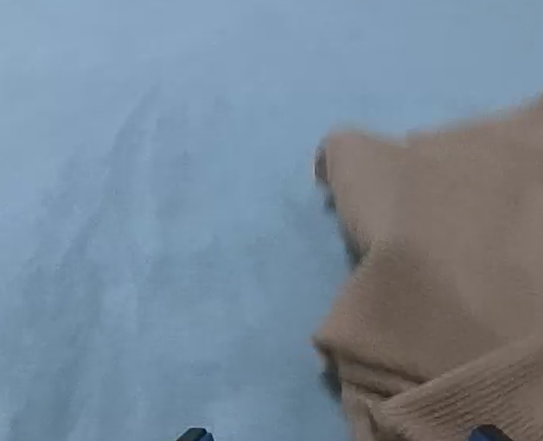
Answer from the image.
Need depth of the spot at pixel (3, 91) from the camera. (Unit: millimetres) Approx. 480mm.
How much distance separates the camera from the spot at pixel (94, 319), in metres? Approx. 0.22m.
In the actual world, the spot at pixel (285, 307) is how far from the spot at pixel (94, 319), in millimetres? Approx. 74mm.
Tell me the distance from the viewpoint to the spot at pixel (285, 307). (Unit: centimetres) Approx. 21cm.
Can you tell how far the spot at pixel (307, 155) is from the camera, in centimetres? Approx. 29cm.
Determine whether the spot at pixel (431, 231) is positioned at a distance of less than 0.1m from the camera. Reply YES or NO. NO.
